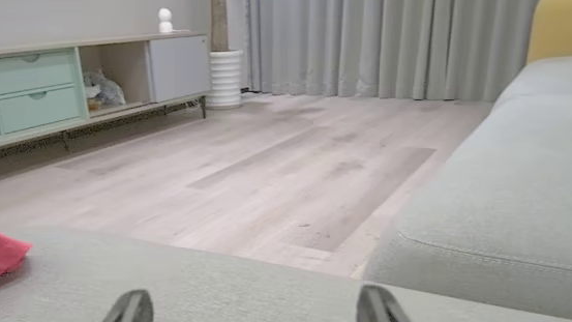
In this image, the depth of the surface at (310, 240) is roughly 4.5 feet.
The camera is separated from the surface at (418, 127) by 9.0 feet.
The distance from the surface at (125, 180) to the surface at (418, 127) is 5.0 feet.
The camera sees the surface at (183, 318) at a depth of 1.1 feet.
